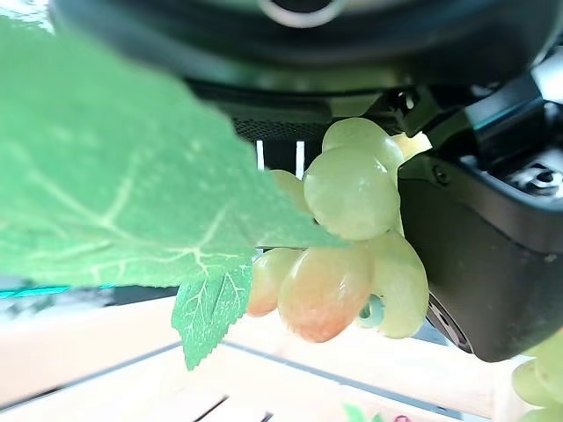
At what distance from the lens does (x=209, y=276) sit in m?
0.07

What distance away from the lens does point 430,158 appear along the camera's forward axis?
61 mm

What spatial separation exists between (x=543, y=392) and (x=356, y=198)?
3.91 inches

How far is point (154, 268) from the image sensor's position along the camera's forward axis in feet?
0.20

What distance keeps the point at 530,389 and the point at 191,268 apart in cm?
12.3

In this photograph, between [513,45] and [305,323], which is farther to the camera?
[305,323]

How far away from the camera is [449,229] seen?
2.72 inches

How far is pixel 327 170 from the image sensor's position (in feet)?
0.24

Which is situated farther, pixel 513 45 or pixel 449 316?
pixel 449 316

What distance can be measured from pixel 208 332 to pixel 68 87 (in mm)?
79

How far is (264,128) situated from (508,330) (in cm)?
8.3

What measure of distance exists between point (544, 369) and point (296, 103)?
0.393 feet

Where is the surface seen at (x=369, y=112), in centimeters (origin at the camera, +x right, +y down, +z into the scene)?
(2.0, -2.9, 7.3)

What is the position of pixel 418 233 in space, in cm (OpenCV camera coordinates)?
(3.6, 0.4, 7.9)

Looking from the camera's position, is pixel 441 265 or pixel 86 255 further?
pixel 441 265

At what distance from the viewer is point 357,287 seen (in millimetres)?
75

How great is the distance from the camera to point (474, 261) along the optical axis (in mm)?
66

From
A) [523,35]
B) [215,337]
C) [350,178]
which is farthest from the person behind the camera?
[215,337]

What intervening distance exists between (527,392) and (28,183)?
0.15 meters

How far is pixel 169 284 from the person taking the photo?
67mm

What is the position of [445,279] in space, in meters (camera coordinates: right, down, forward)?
(0.043, 0.017, 0.078)

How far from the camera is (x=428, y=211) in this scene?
0.237 feet

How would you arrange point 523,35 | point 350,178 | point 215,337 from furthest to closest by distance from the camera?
point 215,337 → point 350,178 → point 523,35
